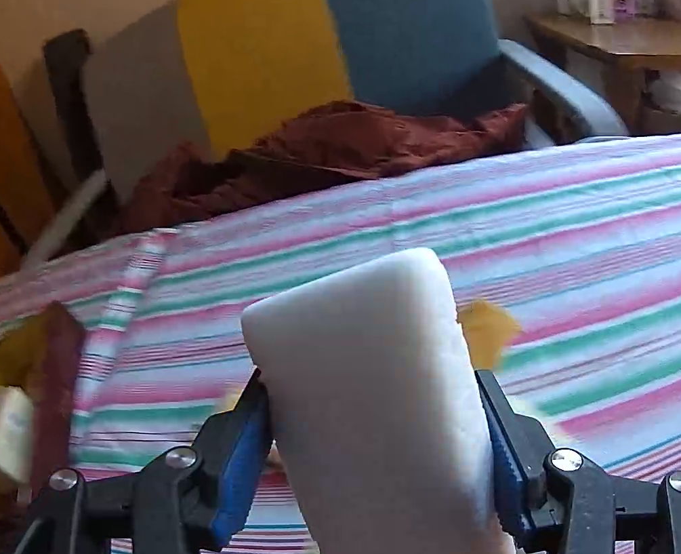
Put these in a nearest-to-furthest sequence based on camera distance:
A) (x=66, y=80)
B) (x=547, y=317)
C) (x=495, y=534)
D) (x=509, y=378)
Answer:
(x=495, y=534), (x=509, y=378), (x=547, y=317), (x=66, y=80)

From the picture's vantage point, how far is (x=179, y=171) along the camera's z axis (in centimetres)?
68.9

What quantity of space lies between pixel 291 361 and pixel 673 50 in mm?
1019

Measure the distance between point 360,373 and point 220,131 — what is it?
1021mm

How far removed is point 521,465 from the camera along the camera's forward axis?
74mm

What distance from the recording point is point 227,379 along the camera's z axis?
1.094 ft

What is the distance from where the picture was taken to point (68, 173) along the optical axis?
1.39m

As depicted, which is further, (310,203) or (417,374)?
(310,203)

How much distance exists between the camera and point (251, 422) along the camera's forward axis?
0.316 ft

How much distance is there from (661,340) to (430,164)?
37.1 centimetres

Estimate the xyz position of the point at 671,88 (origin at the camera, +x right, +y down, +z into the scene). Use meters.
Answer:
(0.763, -0.440, 0.669)

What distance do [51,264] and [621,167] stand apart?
915 mm

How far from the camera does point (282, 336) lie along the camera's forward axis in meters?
0.10

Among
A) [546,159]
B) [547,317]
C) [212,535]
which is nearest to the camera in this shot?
[212,535]

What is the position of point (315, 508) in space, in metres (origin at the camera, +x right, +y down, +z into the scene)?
(-0.008, 0.066, 0.106)

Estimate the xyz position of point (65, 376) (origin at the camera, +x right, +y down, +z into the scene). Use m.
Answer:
(-0.288, 0.104, 0.357)

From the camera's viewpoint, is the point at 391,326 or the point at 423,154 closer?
the point at 391,326

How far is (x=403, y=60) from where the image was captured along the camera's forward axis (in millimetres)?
859

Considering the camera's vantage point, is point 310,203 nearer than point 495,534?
No

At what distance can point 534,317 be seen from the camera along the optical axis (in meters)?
0.29

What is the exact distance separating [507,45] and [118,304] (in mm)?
997

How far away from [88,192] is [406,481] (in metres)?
1.20

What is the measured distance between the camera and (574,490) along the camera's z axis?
0.06m
